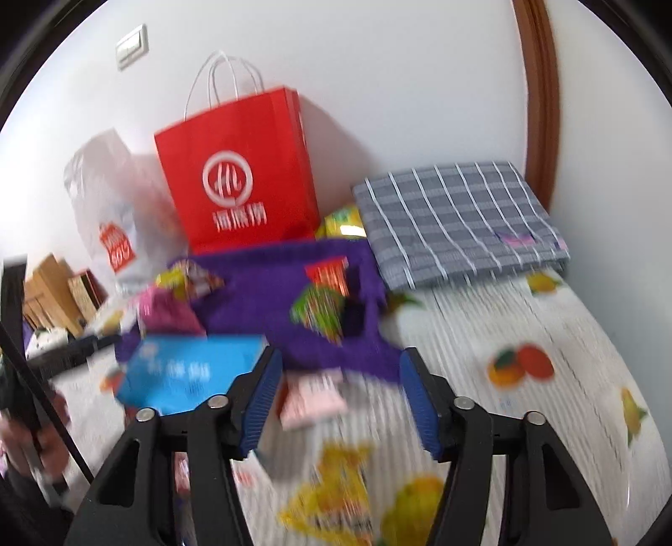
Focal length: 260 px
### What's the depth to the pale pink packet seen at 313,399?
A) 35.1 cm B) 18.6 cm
B

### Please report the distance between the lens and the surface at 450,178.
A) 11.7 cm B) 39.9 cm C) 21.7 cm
B

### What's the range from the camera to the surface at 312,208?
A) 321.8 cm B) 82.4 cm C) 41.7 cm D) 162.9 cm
C

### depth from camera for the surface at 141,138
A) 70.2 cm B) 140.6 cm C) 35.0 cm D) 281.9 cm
C

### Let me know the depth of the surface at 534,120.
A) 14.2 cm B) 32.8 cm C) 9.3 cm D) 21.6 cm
B

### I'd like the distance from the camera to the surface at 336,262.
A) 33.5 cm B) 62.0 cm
A

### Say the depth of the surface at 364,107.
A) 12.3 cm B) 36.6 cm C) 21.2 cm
B

